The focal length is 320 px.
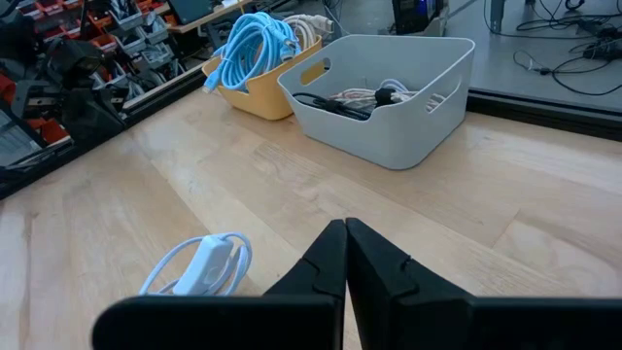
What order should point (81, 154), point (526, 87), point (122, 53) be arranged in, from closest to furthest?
point (81, 154), point (526, 87), point (122, 53)

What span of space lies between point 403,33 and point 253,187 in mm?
2549

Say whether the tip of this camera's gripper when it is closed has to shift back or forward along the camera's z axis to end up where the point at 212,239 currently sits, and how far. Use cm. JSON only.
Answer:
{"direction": "forward", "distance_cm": 13.2}

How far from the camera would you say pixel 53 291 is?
13.39 inches

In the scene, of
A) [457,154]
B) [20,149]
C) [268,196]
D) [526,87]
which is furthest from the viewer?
[20,149]

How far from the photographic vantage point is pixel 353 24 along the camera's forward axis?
3206 millimetres

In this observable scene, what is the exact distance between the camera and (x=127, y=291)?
1.008 feet

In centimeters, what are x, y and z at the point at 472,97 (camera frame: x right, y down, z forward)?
(18.2, -9.0, 35.5)

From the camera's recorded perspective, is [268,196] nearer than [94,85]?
Yes

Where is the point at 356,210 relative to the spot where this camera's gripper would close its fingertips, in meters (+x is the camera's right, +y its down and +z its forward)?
(0.031, 0.013, 0.190)

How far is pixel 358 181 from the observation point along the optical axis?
12.96 inches

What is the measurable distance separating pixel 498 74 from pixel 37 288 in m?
2.30

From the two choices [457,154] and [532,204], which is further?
[457,154]

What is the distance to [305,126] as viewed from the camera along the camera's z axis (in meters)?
0.40

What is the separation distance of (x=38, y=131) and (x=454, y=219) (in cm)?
286.2

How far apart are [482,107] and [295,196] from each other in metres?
0.23

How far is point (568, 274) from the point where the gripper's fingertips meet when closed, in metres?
0.19

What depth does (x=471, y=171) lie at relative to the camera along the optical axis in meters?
0.29

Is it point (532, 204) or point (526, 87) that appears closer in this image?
point (532, 204)

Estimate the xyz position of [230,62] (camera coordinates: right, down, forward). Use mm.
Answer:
(-136, -191, 524)

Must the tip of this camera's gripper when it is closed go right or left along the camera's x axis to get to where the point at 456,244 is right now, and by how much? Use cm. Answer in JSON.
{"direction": "right", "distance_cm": 10.0}

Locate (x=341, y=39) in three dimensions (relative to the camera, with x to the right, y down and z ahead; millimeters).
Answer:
(39, -185, 422)

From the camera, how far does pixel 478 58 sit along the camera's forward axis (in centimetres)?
217.0

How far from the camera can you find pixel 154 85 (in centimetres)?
218.5

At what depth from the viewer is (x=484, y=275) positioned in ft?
0.71

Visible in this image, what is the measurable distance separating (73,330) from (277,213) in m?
0.22

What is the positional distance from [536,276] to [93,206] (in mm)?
532
